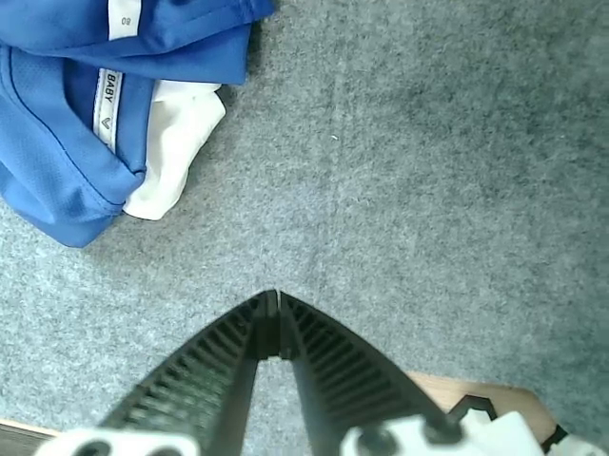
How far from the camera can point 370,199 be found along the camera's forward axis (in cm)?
23.5

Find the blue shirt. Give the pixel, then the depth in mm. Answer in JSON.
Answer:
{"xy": [67, 142], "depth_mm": 205}

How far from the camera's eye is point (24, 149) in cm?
20.6

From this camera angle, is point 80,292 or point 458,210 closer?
point 458,210

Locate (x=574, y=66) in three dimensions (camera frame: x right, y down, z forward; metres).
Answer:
(0.131, -0.078, 0.207)

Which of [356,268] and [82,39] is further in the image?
[356,268]

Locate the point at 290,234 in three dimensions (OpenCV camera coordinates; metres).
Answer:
(-0.007, 0.003, 0.246)

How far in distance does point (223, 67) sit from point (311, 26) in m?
0.052

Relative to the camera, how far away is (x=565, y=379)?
0.751 feet

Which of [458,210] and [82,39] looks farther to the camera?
[458,210]

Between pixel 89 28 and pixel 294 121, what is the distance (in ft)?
0.339

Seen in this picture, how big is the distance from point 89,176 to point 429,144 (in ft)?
0.564

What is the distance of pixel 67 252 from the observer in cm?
27.2

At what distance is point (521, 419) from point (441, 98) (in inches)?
7.14

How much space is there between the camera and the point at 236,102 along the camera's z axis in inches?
9.32

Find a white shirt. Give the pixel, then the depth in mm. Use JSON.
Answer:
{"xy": [176, 142], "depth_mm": 222}

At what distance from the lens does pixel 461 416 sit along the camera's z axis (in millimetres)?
252

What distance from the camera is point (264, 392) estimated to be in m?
0.269

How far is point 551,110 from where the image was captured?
21.2cm
